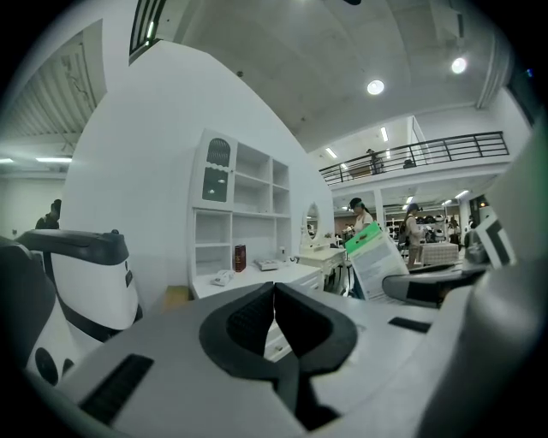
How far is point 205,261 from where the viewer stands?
1.034 metres

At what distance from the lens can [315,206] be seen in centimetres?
228.1

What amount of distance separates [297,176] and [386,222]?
3978 millimetres

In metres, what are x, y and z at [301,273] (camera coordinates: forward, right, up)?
(1.026, 0.237, -0.460)

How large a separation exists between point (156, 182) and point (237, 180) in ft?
2.335

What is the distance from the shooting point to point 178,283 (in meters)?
0.861

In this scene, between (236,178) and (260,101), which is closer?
(236,178)

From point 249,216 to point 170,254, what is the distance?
2.546 feet

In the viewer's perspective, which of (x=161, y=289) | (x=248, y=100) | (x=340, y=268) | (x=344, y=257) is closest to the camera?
(x=161, y=289)

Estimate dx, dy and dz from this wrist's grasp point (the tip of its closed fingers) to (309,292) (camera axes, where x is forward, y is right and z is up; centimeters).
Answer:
(-2.3, 1.9, -0.1)

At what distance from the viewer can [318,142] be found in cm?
503.3

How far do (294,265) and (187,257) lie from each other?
0.999m

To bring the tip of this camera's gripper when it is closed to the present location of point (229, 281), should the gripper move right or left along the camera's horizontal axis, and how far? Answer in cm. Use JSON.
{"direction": "left", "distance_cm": 31.0}

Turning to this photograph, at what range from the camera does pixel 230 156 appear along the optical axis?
0.995 meters

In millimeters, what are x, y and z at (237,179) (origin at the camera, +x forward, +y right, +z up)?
(1142, -331, 365)

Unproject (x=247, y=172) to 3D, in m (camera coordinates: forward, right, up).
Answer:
(1.387, -0.297, 0.521)

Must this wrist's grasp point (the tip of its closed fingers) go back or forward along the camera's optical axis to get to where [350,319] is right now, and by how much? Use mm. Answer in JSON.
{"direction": "back", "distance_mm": 60}

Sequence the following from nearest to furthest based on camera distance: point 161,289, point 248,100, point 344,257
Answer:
point 161,289 → point 248,100 → point 344,257

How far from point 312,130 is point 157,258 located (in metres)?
6.593

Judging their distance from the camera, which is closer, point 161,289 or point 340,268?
point 161,289

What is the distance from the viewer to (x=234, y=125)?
4.286 feet

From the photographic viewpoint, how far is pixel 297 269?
115.6cm

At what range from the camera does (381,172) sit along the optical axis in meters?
3.737

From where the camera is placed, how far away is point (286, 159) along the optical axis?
1908 mm

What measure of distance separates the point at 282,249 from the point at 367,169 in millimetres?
4773

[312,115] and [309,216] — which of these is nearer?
[309,216]

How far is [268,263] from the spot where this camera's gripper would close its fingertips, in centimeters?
110.2
